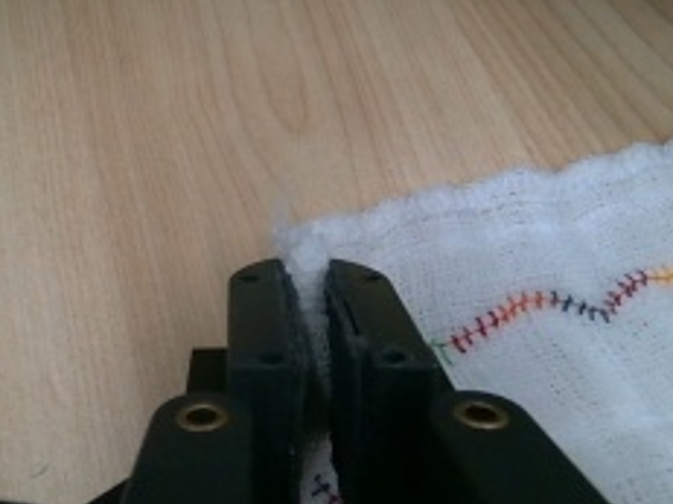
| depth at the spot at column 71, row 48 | 5in |
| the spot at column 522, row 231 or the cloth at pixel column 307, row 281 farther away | the spot at column 522, row 231 |
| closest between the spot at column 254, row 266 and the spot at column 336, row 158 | the spot at column 254, row 266 |
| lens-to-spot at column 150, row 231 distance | 5in |
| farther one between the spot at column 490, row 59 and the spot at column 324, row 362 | the spot at column 490, row 59 |
